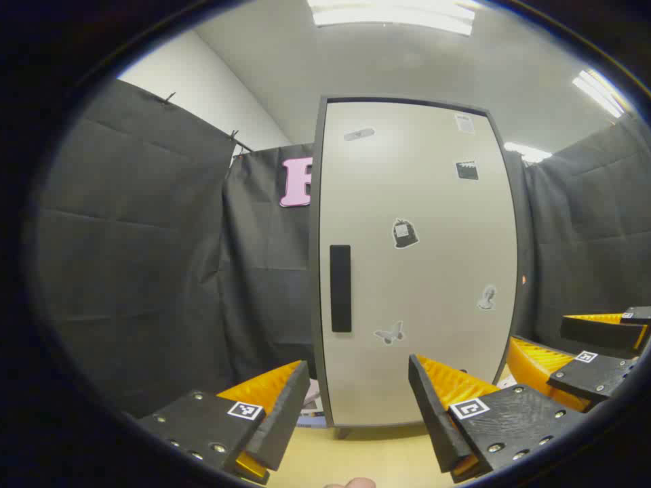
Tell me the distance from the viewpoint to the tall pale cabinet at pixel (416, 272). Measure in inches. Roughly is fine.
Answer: Depth: 12 in.
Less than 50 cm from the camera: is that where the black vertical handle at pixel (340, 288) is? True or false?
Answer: true
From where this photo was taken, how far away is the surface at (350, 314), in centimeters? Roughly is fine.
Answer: Depth: 32 cm.
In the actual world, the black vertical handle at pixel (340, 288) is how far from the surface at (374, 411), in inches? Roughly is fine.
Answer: ~12 in
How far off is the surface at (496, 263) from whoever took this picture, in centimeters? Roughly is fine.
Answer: Close to 29 cm.
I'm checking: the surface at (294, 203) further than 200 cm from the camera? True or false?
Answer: false
